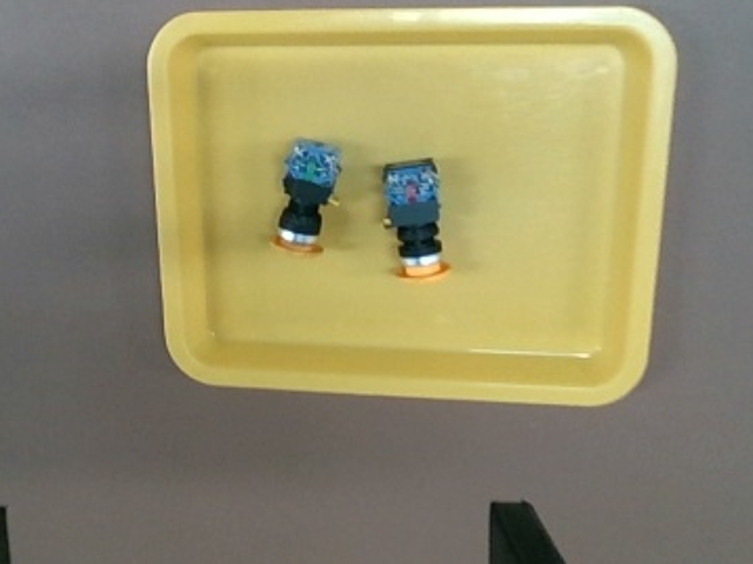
The yellow tray at pixel (539, 108) appears at a camera distance of 53.4 cm.
The yellow tray at pixel (539, 108) is approximately 33.3 cm in width.
